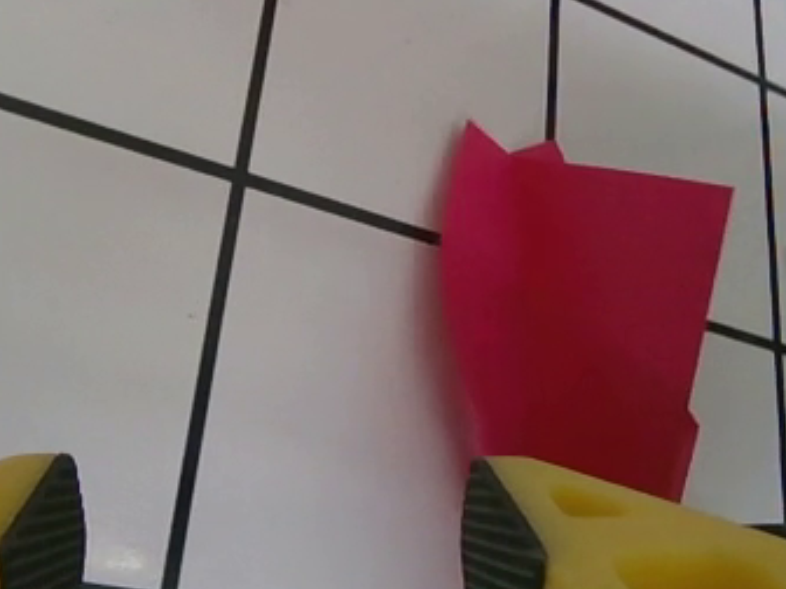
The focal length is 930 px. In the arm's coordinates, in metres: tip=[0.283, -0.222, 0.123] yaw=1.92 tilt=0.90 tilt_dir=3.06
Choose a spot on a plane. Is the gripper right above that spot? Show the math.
Plane: at (581, 298)
Spot straight below the gripper: (10, 489)
Error right in the picture ≈ 0.144 m
Error up in the picture ≈ 0.048 m
Picture right, in the arm's axes = (cos(yaw), sin(yaw)) = (cos(1.92), sin(1.92)) = (-0.342, 0.940)
Picture up, in the arm's axes = (-sin(yaw), cos(yaw)) = (-0.940, -0.342)
Move = error right × picture right + error up × picture up = 0.144 × (-0.342, 0.940) + 0.048 × (-0.940, -0.342) = (-0.094, 0.119) m
Target = tip + move = (0.283, -0.222) + (-0.094, 0.119) = (0.189, -0.103) m
Distance to move = √((-0.094)² + 0.119²) = 0.152 m
Lined up (within 0.02 m)? 0.152 ≥ 0.02, so no
